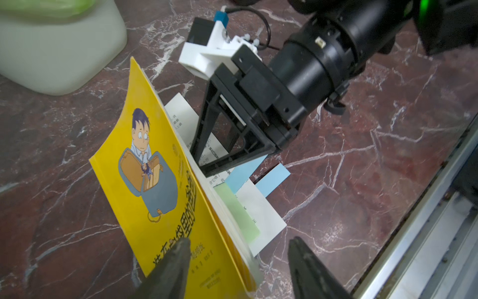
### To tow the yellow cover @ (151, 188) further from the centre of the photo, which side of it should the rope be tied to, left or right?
left

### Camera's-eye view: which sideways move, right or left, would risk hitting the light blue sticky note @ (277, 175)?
right

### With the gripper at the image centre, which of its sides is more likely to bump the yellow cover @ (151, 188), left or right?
left

